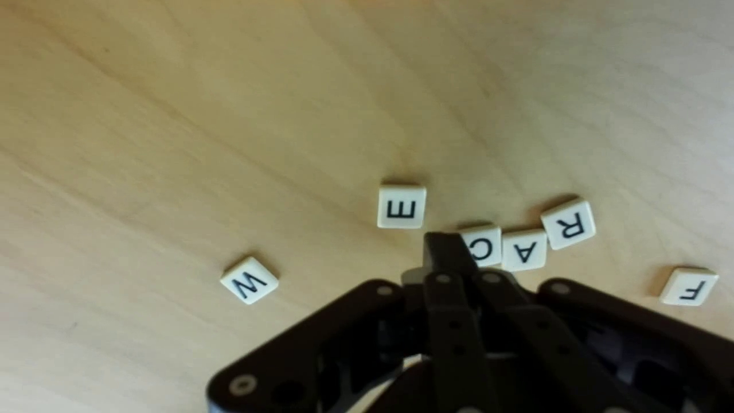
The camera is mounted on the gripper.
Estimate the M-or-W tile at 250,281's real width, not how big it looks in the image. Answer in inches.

0.8 inches

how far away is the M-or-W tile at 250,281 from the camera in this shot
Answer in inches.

7.2 inches

